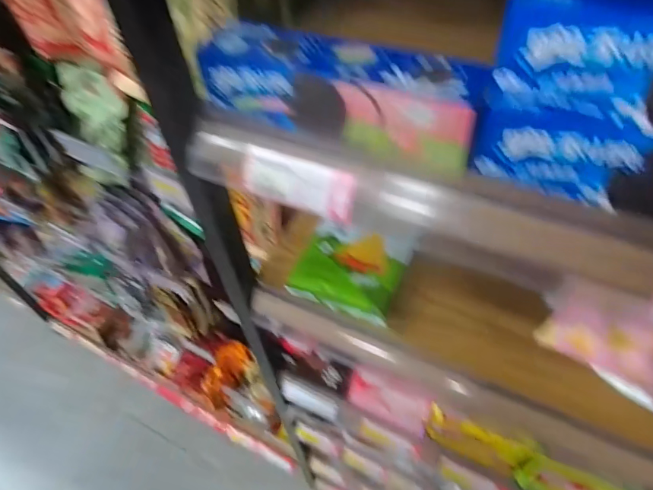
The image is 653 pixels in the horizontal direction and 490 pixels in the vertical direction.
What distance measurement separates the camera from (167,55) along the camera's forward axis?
0.324 meters

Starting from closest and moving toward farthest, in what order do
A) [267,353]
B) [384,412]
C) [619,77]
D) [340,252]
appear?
1. [619,77]
2. [340,252]
3. [384,412]
4. [267,353]

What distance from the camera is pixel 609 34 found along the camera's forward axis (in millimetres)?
212

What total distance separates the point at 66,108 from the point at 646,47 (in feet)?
3.002

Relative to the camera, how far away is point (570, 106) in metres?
0.245

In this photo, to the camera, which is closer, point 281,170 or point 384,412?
point 281,170

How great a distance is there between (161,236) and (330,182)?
2.665 ft

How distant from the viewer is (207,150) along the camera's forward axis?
1.205ft

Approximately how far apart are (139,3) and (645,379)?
523 mm

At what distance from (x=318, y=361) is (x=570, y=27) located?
1.914 feet

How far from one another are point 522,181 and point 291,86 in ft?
0.540

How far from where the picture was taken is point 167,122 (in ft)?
1.164

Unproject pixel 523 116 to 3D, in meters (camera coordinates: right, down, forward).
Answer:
(0.113, -0.074, 0.259)

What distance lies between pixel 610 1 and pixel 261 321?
1.949 ft

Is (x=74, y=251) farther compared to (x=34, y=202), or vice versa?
(x=74, y=251)

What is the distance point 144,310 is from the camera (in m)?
1.396

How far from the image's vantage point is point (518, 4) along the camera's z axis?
229 millimetres

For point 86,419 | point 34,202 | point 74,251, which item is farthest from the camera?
point 86,419

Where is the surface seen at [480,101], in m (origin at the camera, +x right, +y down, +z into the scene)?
(0.092, -0.086, 0.269)

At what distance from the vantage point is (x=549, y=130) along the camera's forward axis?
0.832ft

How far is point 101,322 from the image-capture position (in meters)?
1.622

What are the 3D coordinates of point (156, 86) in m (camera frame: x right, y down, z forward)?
(-0.126, -0.117, 0.332)

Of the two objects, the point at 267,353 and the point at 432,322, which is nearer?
the point at 432,322
